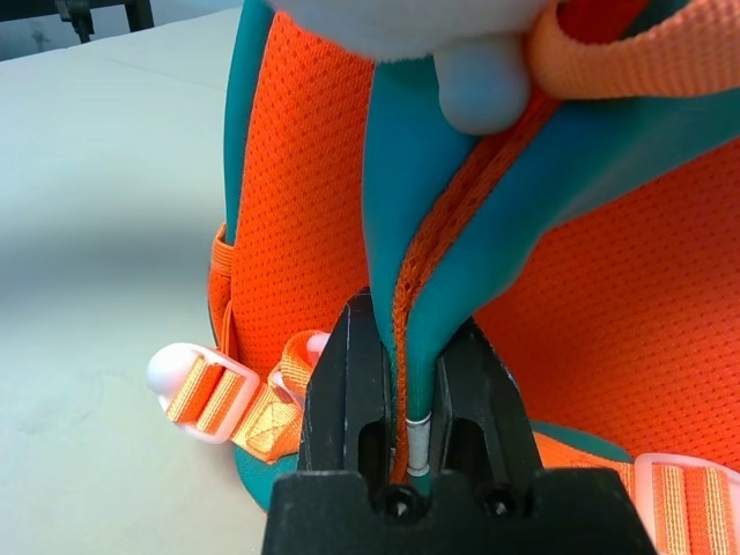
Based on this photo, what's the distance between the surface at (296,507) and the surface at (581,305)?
Approx. 92 millimeters.
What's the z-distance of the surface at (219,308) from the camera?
Approx. 165 millimeters.
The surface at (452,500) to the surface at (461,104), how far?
Approx. 57 millimeters.
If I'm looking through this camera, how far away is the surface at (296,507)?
Approx. 62 millimeters.
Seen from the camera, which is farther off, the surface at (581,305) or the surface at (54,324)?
The surface at (54,324).
